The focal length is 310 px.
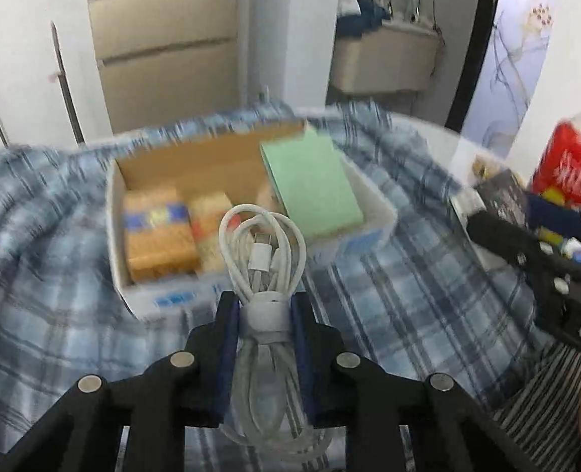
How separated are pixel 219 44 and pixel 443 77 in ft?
5.09

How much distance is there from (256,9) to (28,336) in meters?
1.62

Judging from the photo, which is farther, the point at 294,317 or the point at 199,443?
the point at 199,443

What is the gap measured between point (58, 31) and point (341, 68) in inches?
55.88

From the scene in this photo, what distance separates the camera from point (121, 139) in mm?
381

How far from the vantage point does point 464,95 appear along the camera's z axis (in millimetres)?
1649

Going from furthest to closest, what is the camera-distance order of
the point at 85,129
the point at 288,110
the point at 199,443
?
the point at 85,129 > the point at 288,110 > the point at 199,443

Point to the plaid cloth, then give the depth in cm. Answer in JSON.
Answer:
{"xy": [13, 323], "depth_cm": 17.9}

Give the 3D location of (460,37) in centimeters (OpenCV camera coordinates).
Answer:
(111.7, -122.2, 144.1)

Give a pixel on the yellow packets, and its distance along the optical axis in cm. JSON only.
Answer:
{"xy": [158, 234], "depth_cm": 21.4}

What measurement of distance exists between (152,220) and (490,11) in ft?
6.88

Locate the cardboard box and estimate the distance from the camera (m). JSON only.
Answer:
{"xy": [370, 204], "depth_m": 0.297}

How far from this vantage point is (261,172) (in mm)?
355

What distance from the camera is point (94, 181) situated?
1.030 ft

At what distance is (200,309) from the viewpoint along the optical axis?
231mm

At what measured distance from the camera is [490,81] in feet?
4.75

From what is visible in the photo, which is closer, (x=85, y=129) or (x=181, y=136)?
(x=181, y=136)

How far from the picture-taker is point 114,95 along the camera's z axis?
0.88m

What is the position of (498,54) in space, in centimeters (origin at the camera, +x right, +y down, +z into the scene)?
(128.8, -105.5, 130.4)

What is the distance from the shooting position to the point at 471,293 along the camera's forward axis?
26.2cm

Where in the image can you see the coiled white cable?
(264, 264)
